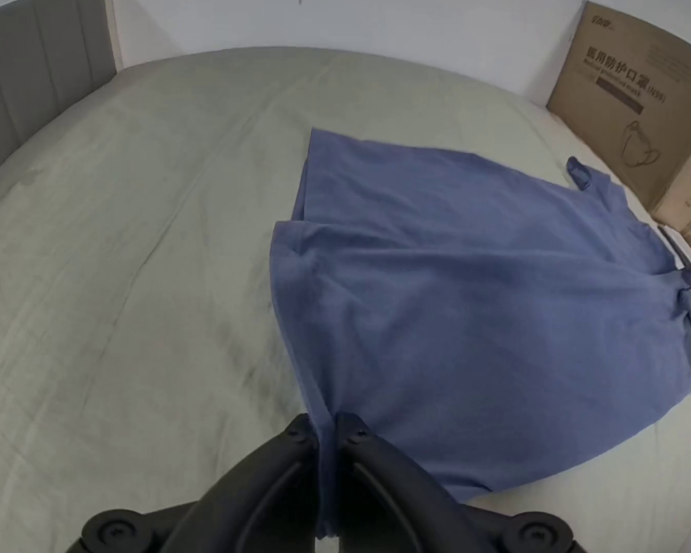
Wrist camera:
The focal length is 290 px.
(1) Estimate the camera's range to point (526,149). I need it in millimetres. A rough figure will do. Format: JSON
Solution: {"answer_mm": 419}
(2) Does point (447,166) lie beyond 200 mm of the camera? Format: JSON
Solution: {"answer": true}
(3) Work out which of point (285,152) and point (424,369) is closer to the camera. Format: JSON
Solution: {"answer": "point (424,369)"}
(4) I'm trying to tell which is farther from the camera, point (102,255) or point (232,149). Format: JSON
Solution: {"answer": "point (232,149)"}
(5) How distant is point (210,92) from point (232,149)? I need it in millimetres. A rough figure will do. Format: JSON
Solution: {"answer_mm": 233}
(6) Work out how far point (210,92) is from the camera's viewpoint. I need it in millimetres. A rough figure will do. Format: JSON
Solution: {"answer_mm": 396}
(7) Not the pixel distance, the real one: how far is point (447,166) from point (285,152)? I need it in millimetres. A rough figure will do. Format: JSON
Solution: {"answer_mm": 176}
